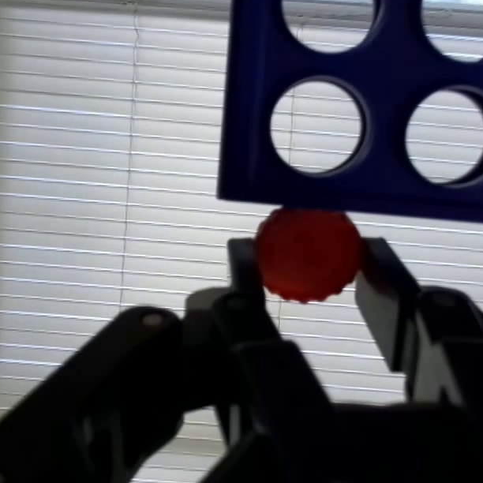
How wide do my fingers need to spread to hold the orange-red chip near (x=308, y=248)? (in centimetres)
2.9 cm
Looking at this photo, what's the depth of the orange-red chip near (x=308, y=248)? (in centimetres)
15.7 cm
